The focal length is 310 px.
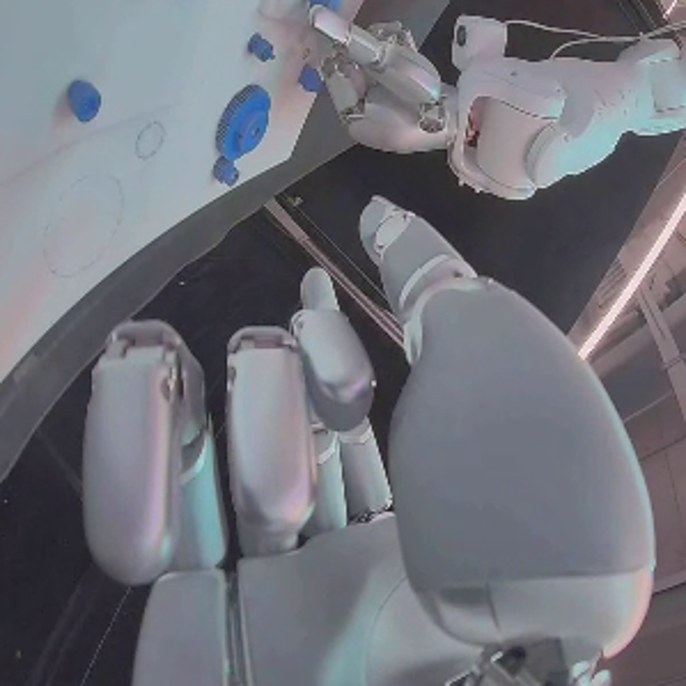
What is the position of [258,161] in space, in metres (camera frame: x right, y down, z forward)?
(-0.109, -0.175, 0.353)

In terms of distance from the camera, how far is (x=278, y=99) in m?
0.295

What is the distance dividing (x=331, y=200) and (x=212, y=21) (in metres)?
0.988

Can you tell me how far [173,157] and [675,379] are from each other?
2.726 meters

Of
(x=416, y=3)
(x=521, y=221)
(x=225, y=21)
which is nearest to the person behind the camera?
(x=225, y=21)

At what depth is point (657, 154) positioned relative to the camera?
0.786 m

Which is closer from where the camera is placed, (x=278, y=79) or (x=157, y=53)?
(x=157, y=53)

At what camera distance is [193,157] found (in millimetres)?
236

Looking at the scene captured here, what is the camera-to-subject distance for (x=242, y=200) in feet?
1.265

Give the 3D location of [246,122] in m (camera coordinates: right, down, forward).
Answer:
(-0.091, -0.154, 0.246)

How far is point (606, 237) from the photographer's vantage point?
0.958m

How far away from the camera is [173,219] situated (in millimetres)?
263

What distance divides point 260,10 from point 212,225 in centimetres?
21.2

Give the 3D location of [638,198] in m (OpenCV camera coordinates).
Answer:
(1.251, -0.511, 0.872)

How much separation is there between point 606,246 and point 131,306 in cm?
151.7

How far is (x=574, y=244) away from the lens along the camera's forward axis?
1000mm

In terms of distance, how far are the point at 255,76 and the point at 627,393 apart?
3015 millimetres

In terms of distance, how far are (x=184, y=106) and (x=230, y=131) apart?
5.7 centimetres

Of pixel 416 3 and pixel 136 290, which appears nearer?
pixel 136 290

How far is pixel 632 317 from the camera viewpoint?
188.9cm

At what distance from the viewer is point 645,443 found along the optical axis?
1701mm

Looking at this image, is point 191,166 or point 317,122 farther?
point 317,122

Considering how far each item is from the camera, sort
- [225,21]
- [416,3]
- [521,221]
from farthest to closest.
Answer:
[521,221] → [416,3] → [225,21]
